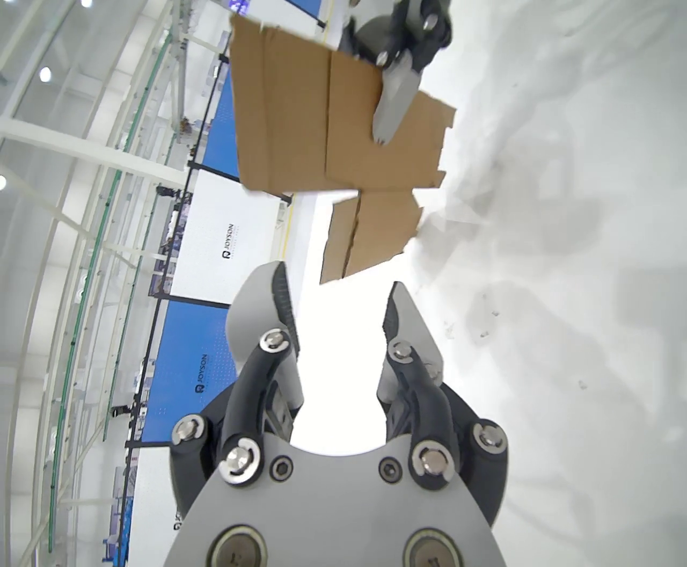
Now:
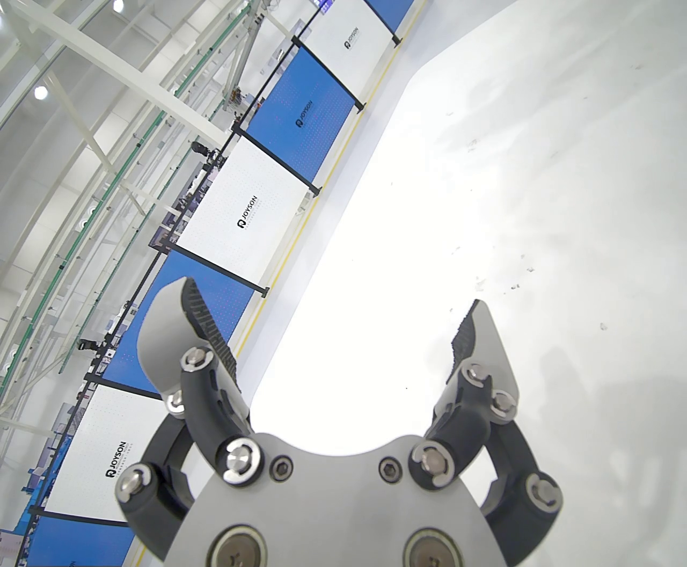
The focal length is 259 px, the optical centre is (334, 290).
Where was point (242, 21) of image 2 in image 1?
[168, 51]
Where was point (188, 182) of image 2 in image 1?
[165, 225]
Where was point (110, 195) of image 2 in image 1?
[96, 261]
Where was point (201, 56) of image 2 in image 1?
[139, 99]
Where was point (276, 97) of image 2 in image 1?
[223, 114]
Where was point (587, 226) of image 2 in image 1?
[545, 259]
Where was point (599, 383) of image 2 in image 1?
[584, 451]
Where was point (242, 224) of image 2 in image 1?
[227, 255]
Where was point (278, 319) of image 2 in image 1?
hidden
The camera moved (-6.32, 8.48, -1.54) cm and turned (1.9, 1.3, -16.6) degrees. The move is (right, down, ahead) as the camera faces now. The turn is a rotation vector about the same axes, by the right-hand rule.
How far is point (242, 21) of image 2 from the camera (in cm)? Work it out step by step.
Same point in image 1: (168, 51)
Lens distortion: too large to triangulate
Estimated depth ≈ 490.0 cm
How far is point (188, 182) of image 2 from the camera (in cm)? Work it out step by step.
Same point in image 1: (165, 225)
Lens distortion: small
With the camera's turn undone = (165, 225) rotated by (-1.9, -1.3, 16.6) degrees = (183, 187)
Shift in x = 183 − 188 = -5 px, too small to triangulate
Estimated depth ≈ 471.2 cm
